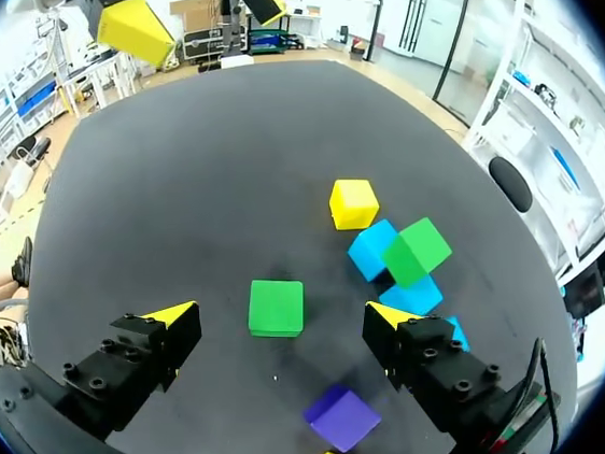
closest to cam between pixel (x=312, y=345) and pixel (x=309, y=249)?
pixel (x=312, y=345)
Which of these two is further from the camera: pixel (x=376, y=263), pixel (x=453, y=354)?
pixel (x=376, y=263)
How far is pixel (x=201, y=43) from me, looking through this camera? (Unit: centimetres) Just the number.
206.6
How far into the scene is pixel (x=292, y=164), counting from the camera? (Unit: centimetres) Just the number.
22.7
